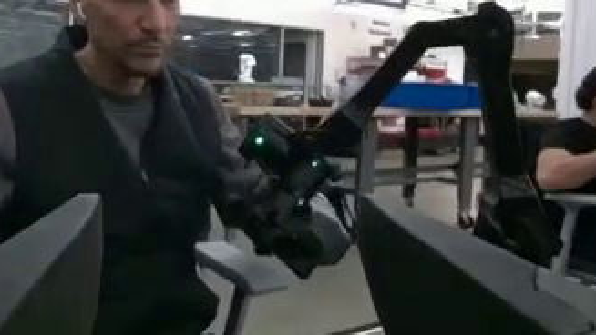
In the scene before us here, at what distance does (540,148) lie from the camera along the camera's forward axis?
2444 millimetres

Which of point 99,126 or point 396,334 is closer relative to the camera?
point 396,334

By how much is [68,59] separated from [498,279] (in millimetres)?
860

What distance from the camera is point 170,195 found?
898mm

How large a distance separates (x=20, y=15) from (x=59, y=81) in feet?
12.454

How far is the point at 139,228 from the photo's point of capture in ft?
2.838

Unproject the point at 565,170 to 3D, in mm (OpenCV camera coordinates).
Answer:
(940, 1, 2352)

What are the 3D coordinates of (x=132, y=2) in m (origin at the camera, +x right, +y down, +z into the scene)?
(-0.231, -0.231, 0.789)

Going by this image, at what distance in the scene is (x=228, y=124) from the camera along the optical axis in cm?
99.4

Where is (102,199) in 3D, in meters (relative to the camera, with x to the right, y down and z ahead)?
(-0.282, 0.047, 0.829)

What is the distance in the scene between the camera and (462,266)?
0.270ft

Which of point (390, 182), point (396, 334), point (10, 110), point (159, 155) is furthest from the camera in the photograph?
point (390, 182)

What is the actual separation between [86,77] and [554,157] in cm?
197.9

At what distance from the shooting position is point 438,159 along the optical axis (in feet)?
16.946

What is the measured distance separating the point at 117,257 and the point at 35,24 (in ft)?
12.746

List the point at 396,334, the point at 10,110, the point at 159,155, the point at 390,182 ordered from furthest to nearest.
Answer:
the point at 390,182
the point at 159,155
the point at 10,110
the point at 396,334

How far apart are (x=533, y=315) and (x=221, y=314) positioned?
1104 mm

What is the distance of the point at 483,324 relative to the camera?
7.8cm

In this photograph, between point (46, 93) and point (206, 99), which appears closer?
point (46, 93)

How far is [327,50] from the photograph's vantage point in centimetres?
521.7

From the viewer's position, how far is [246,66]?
4.963 meters

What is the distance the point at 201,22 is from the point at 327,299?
2.549m

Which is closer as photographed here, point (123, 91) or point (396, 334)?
point (396, 334)
